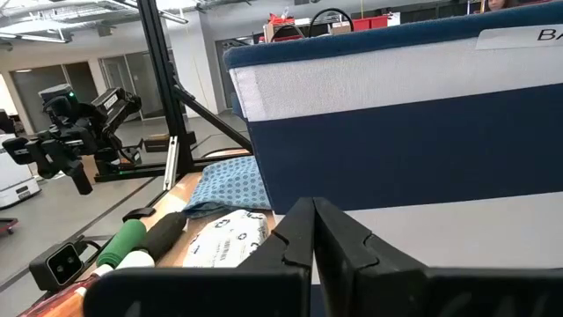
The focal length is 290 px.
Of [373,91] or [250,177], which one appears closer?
[373,91]

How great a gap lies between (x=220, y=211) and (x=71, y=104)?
1.709 feet

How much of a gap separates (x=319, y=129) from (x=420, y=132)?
0.177 ft

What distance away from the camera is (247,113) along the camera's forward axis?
0.155 m

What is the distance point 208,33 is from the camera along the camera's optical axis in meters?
4.802

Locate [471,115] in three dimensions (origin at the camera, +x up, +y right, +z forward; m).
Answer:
(0.023, 0.097, 0.146)

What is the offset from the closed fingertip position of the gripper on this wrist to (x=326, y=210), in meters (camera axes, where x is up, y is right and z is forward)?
(0.003, 0.003, -0.019)

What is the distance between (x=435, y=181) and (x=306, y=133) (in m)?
0.080

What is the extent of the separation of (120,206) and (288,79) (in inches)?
119.51

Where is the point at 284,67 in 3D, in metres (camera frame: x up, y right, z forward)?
(0.046, 0.001, 0.141)

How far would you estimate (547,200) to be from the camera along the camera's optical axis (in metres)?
0.164

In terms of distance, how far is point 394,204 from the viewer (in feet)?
0.555

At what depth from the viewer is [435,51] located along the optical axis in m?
0.134

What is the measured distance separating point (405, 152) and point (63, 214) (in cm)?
338.4

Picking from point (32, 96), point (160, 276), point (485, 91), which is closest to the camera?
point (160, 276)

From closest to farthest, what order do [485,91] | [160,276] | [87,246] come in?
[160,276] → [485,91] → [87,246]

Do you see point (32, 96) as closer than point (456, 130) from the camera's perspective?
No

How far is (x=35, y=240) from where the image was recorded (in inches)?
89.60

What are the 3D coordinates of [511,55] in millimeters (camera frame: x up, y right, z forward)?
(49, 108, 134)

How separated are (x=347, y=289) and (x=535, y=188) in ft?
0.538

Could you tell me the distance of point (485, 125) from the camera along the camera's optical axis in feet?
0.487

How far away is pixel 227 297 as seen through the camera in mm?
35

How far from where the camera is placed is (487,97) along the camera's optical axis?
0.142 m

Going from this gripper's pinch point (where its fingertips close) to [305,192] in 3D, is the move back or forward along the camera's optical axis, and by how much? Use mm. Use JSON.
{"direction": "forward", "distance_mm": 59}

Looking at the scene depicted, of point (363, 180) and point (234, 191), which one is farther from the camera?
point (234, 191)

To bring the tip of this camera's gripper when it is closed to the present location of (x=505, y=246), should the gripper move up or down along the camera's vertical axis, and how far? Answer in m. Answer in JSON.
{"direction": "down", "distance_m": 0.036}

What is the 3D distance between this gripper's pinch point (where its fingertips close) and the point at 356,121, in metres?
0.063
